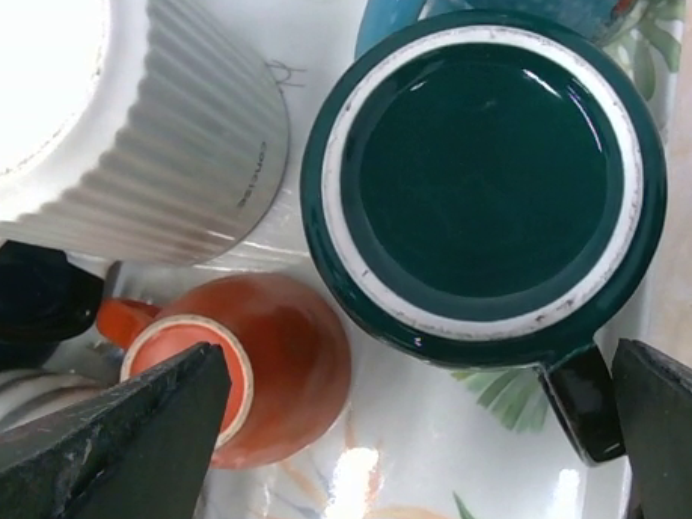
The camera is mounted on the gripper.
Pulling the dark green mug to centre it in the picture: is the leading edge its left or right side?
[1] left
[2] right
[1]
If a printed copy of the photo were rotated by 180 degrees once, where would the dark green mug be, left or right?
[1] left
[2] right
[1]
